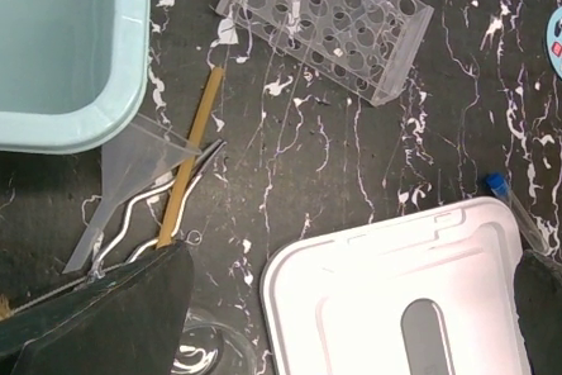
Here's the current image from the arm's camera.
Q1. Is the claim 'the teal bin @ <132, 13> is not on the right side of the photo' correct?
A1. Yes

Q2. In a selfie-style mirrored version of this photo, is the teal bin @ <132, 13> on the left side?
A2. No

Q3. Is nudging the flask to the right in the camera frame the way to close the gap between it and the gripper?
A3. Yes

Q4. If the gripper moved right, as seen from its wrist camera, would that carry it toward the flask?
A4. No

